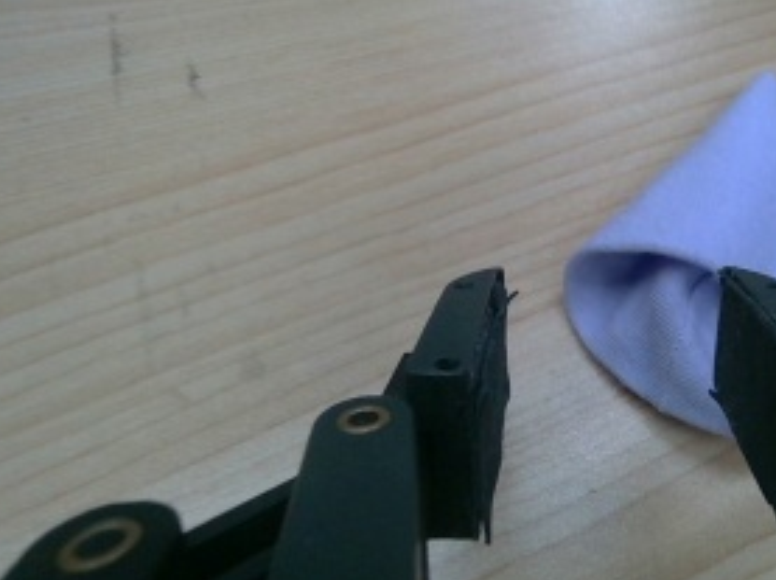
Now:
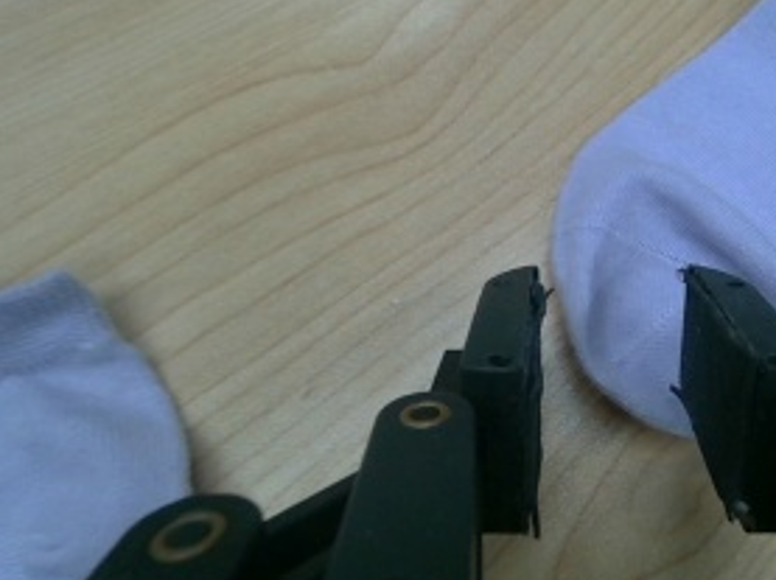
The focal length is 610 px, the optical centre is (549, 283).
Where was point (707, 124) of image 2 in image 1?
out of view
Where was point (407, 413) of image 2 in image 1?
on the gripper
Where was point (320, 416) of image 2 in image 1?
out of view
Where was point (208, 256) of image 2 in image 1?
out of view
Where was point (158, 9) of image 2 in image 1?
out of view
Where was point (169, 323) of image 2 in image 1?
out of view
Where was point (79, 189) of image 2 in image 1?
out of view
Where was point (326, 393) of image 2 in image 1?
out of view
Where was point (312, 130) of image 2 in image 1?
out of view
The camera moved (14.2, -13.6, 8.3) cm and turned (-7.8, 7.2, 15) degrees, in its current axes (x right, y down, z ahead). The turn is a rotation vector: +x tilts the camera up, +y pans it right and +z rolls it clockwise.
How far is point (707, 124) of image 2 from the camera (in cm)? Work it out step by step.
Match in image 1: out of view, so can't triangulate
Depth ≈ 14.2 cm
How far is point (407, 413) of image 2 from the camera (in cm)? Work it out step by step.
Match in image 1: it moves with the camera, so can't triangulate
Depth ≈ 7.0 cm
